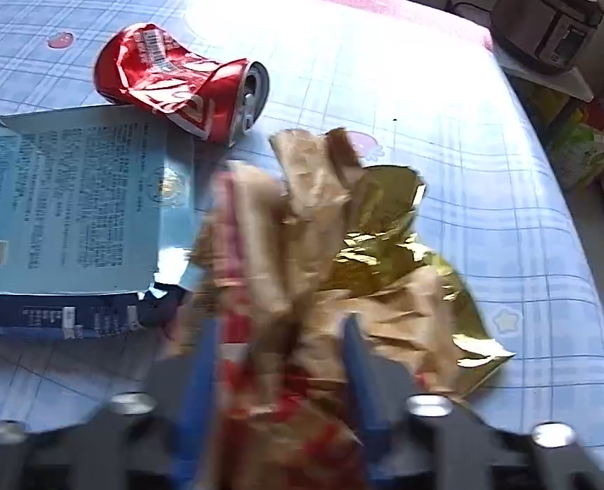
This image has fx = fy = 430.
- Looking at this photo, what's the depth of point 146,118?
- 21.8 centimetres
- I want to know how far point 335,101 is from the camera.
- 29.6 centimetres
- what depth is point 586,415 at
- 17.4 centimetres
- What distance is point 88,97 from the camera at?
- 26.7 centimetres
- Point 561,280 vs point 5,431, which is nearer the lens?
- point 5,431
- Please estimate how far point 5,431 lies from point 586,415.
- 23.9 centimetres
- From where this photo was taken, how far away is point 57,297?
- 17.7 centimetres
